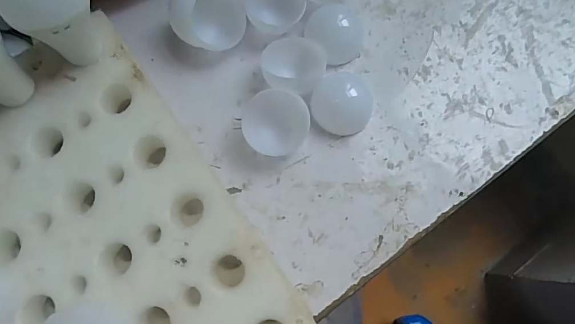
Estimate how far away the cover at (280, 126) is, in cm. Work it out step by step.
Edge pixels: (241, 122), (310, 122)
Real size ~ 7.3 cm
Size in the image = 310 - 241 = 69 px
Focal length ~ 390 px
Depth = focal length * real size / size in the image = 390 * 7.3 / 69 = 41.3 cm
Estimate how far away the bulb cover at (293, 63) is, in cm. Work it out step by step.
Edge pixels: (260, 65), (326, 65)
Real size ~ 7.2 cm
Size in the image = 326 - 260 = 66 px
Depth = focal length * real size / size in the image = 390 * 7.2 / 66 = 42.5 cm
